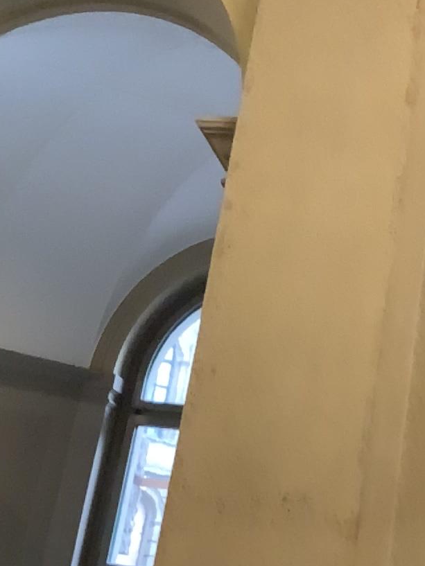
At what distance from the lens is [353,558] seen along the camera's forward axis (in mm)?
2536

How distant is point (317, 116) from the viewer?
9.85 feet

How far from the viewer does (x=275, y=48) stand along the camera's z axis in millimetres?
3164

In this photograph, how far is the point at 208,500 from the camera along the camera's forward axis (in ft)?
9.06

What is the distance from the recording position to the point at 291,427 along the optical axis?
2705 millimetres

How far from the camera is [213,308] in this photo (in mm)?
2963

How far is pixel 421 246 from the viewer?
282 centimetres
